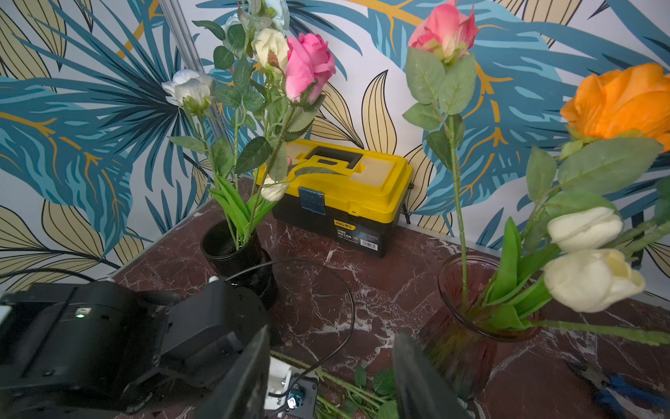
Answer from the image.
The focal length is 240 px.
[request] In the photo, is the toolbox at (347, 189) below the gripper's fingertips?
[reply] No.
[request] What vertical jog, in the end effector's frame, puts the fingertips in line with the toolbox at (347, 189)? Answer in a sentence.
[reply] The gripper should go 9.7 cm down.
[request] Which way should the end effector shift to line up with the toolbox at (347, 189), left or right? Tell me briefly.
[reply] Right, that's it.
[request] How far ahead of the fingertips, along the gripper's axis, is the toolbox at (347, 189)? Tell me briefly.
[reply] Close to 38.2 cm.
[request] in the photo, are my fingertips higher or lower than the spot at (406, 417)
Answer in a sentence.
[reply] The fingertips are higher in the photo.
